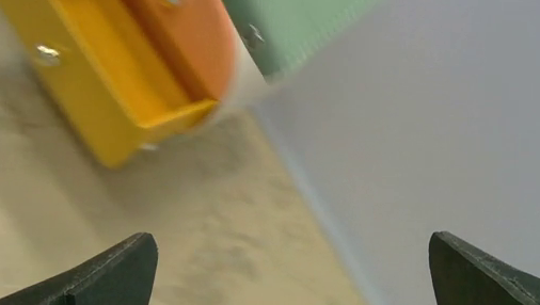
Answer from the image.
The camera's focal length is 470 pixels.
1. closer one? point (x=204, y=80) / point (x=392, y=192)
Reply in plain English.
Of point (x=204, y=80) and point (x=392, y=192), nearest the camera position is point (x=204, y=80).
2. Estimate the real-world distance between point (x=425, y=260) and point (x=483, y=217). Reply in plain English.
Point (x=483, y=217) lies at a distance from point (x=425, y=260) of about 11.9 centimeters.
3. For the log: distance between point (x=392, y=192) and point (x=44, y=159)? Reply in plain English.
Between point (x=392, y=192) and point (x=44, y=159), the distance is 48.8 centimeters.
